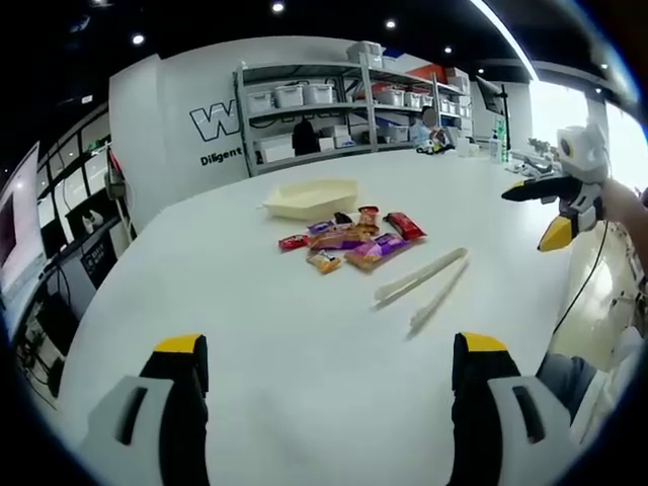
Between the point at <150, 218> and the point at <414, 345>, the more distant from the lens is the point at <150, 218>.
From the viewpoint of this photo, the point at <222, 159> is 2.3 m away.
In this image, the depth of the point at <249, 239> is roughly 0.4 m.
Looking at the point at <225, 106> and the point at <480, 117>, the one further back is the point at <480, 117>.
